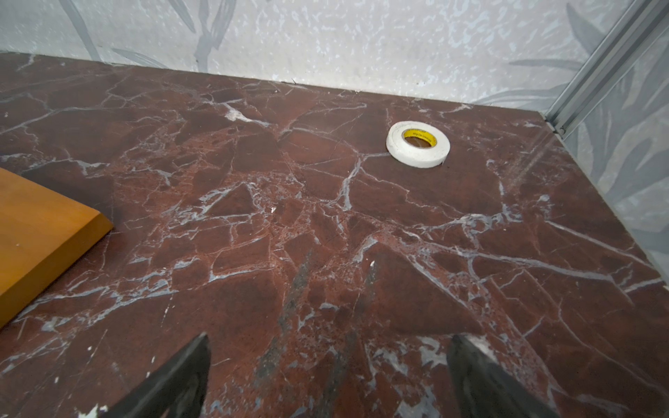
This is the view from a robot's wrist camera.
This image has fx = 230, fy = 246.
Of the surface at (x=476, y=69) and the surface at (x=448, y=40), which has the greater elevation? The surface at (x=448, y=40)
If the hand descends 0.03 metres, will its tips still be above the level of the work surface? Yes
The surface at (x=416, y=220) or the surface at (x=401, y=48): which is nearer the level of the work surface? The surface at (x=416, y=220)
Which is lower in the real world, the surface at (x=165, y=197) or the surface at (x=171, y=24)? The surface at (x=165, y=197)
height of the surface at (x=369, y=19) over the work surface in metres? 0.075 metres
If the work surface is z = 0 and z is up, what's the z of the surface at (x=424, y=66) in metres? 0.025 metres
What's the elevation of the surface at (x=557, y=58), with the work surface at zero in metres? 0.053 metres
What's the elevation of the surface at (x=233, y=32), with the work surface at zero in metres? 0.043 metres
